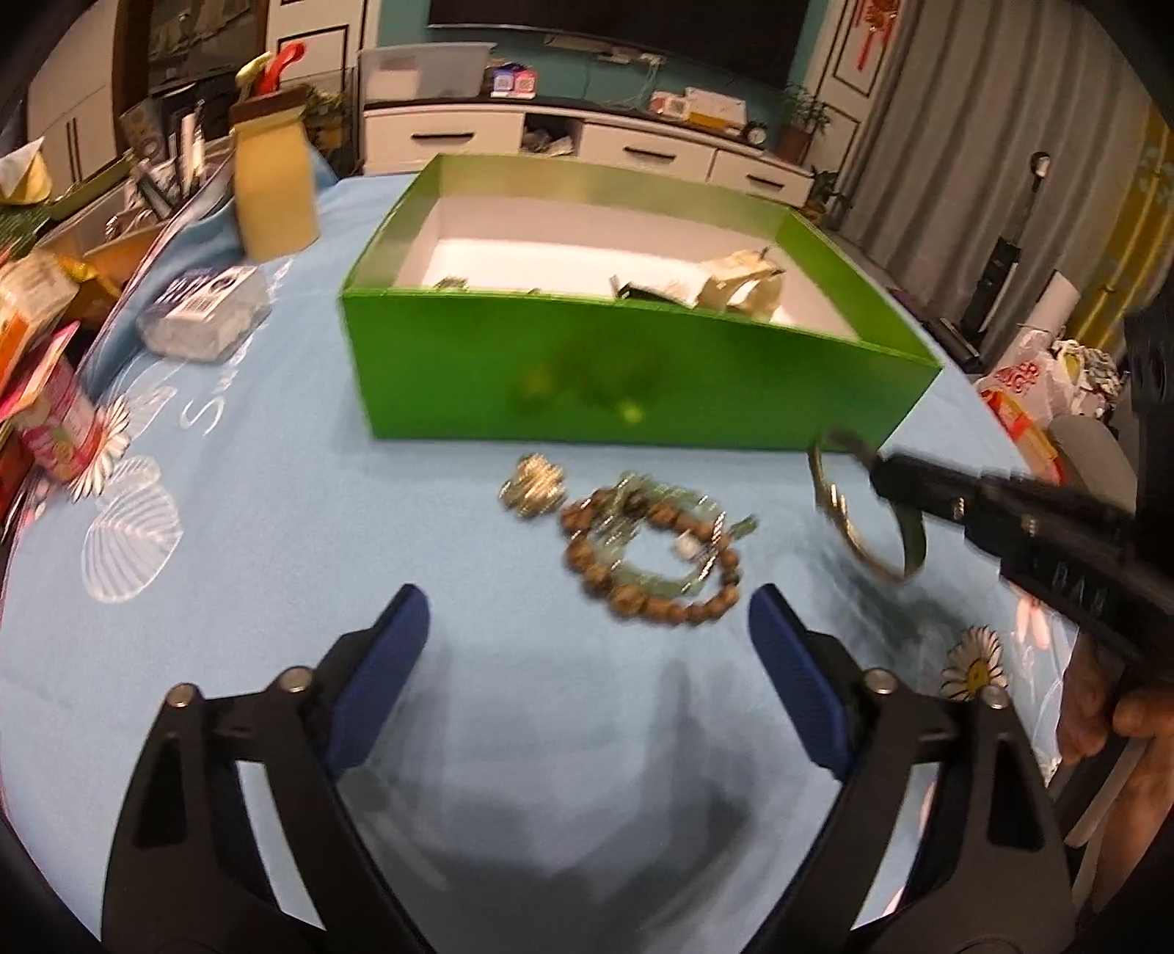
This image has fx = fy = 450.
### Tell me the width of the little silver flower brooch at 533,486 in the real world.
2.1 cm

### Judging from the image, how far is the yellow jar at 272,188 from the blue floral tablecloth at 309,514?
27.0 cm

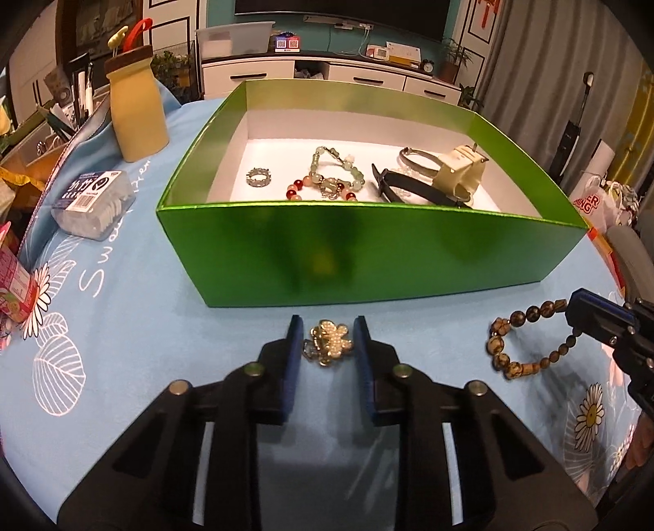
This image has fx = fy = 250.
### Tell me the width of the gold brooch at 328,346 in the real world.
2.1 cm

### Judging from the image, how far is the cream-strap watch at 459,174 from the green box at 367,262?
11.8 cm

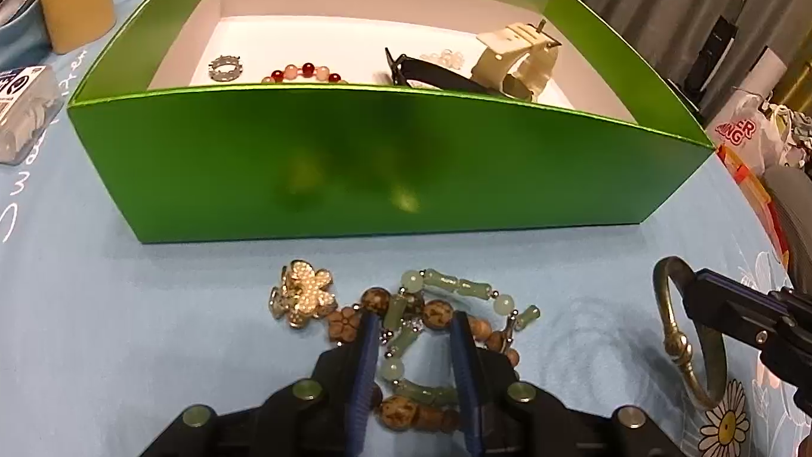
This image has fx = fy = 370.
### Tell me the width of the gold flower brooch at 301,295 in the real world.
2.1 cm

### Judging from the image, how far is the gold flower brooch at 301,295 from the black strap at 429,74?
14.6 cm

